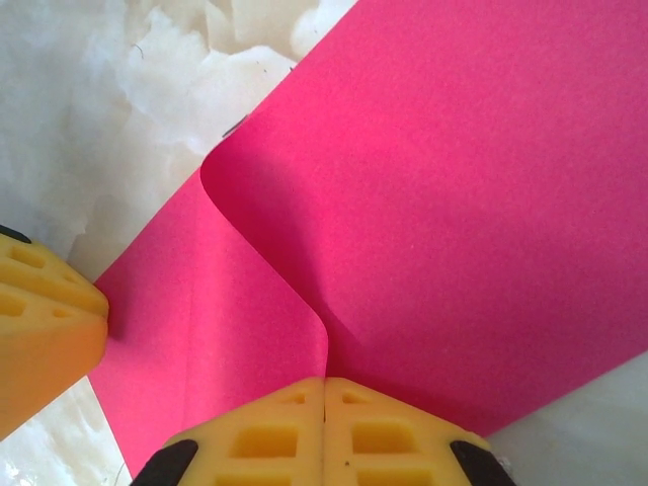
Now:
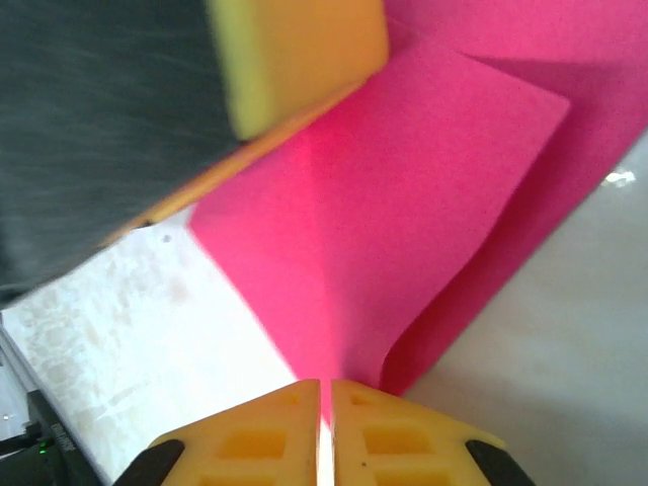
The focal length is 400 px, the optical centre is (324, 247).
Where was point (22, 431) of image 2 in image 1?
out of view
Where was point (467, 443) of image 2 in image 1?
on the gripper
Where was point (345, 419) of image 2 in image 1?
on the gripper
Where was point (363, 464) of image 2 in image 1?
on the gripper
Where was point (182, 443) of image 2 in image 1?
on the gripper
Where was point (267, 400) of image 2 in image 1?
on the gripper
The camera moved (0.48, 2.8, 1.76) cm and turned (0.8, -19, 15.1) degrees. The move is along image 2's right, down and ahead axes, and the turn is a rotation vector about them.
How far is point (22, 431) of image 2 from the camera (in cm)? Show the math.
Match in image 1: out of view, so can't triangulate
Depth ~ 31.1 cm
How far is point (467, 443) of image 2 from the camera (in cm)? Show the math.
Match in image 1: it moves with the camera, so can't triangulate
Depth ~ 6.2 cm
